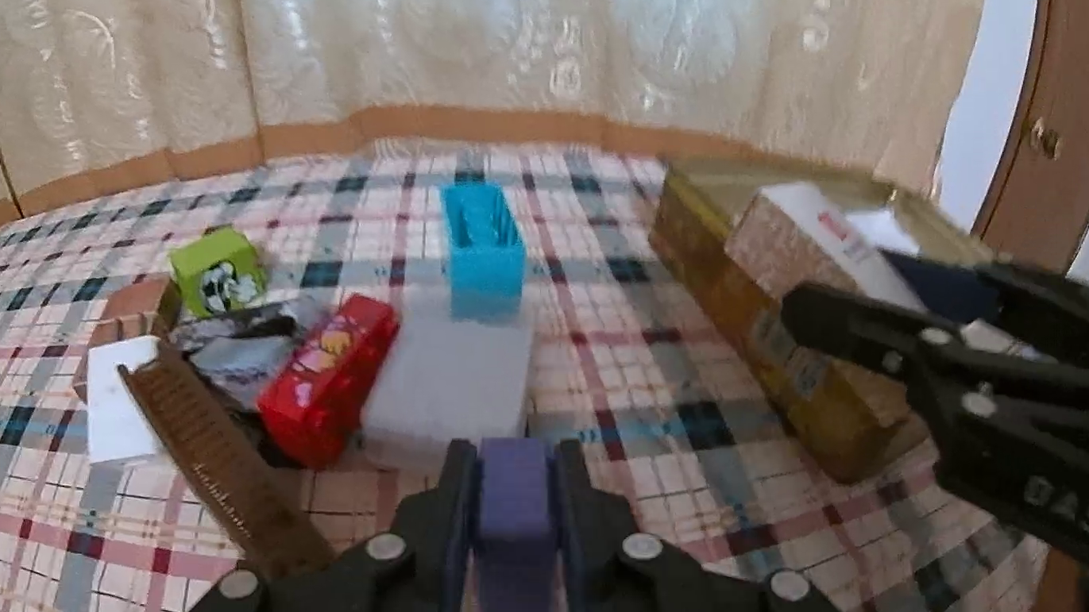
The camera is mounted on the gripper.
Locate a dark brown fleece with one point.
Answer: Not visible.
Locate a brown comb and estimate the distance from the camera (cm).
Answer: (211,457), 13cm
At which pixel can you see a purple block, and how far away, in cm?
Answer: (515,521), 10cm
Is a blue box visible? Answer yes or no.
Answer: Yes.
